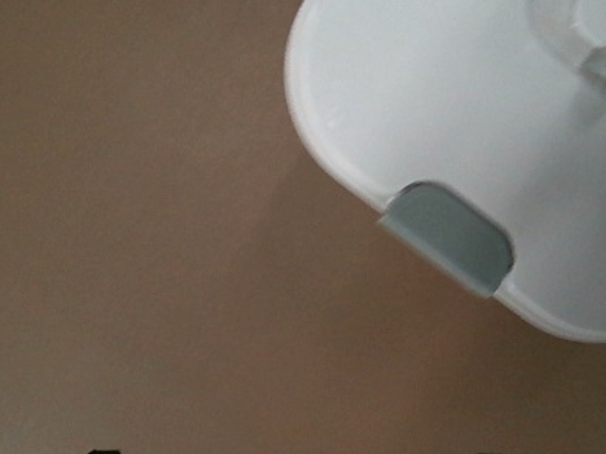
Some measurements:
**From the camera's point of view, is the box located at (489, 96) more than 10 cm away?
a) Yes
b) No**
a)

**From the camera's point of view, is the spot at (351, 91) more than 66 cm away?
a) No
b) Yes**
a)

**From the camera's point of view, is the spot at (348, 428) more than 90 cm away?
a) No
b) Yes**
a)

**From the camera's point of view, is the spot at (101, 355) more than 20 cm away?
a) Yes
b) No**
a)

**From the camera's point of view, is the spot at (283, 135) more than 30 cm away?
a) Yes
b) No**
a)

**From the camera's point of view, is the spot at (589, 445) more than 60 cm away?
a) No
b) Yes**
a)

